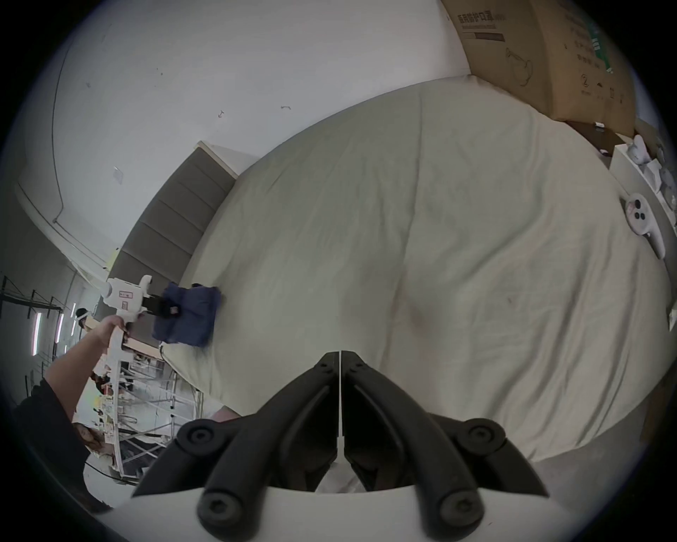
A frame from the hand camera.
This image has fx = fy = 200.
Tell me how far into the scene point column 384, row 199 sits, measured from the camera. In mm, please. The distance between the lens and point column 384, row 199 is 321 millimetres.
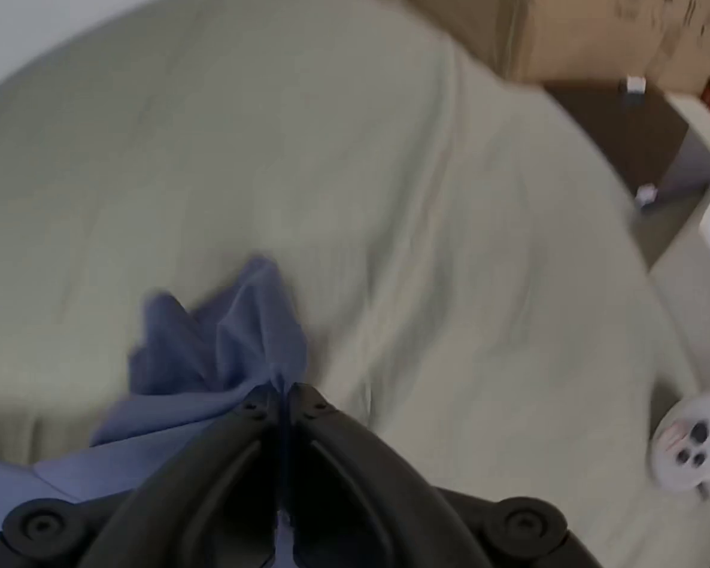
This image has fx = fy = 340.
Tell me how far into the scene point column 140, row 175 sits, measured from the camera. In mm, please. The distance between the lens and point column 140, row 175 is 234 millimetres.
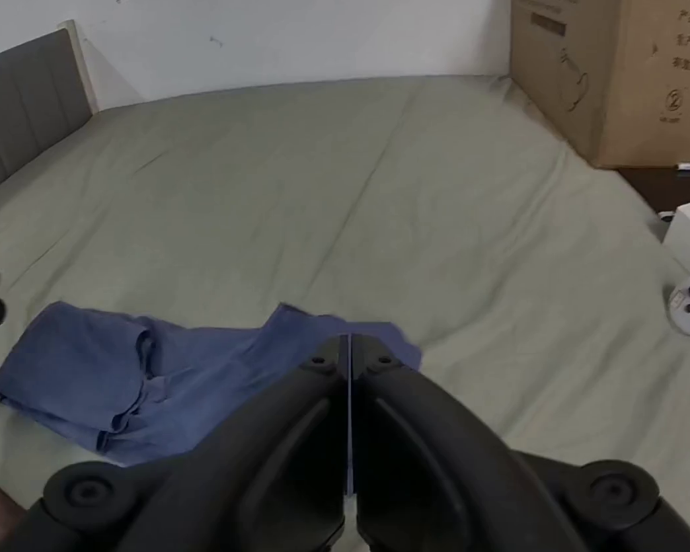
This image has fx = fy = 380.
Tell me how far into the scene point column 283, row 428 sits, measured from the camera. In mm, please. The distance between the lens and point column 283, row 428 is 75 millimetres.
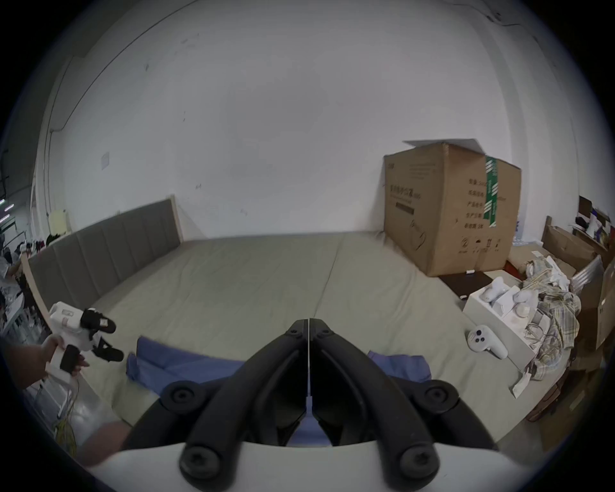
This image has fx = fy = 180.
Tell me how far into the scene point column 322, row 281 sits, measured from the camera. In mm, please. The distance between the lens and point column 322, row 281 is 625 millimetres.
